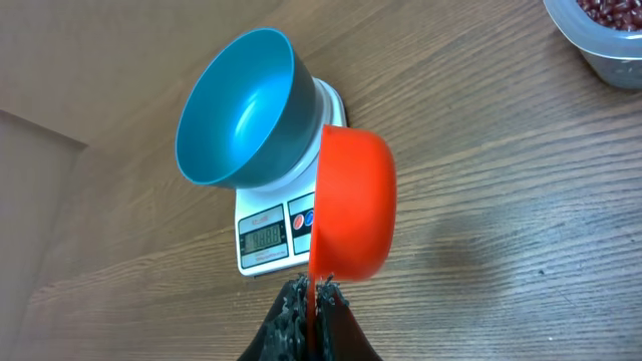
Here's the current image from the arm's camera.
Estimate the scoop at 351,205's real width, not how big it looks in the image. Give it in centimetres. 2.8 cm
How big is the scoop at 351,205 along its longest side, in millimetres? 53 mm
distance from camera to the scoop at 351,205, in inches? 4.1 in
